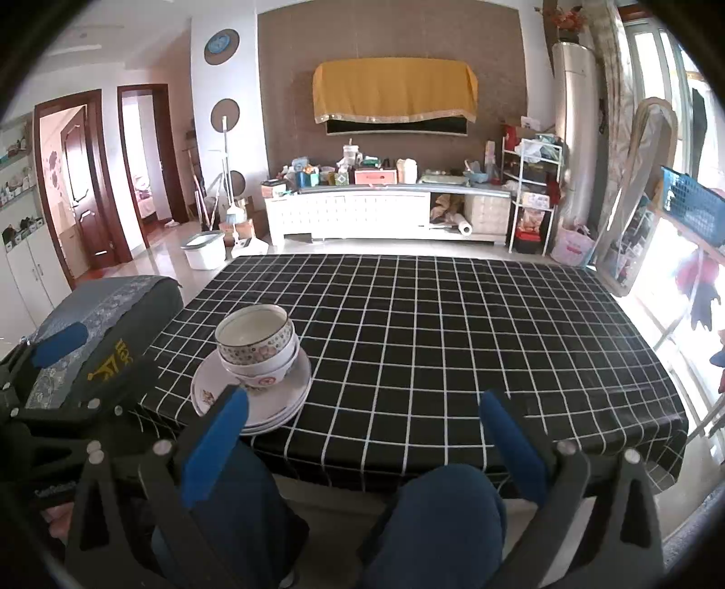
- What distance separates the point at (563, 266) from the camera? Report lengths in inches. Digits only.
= 26.0
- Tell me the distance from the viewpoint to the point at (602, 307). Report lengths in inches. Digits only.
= 19.3
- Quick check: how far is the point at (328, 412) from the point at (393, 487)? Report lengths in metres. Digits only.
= 0.133
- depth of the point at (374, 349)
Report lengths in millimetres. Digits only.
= 445
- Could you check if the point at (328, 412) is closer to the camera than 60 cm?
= yes
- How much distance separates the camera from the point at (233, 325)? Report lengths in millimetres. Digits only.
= 323
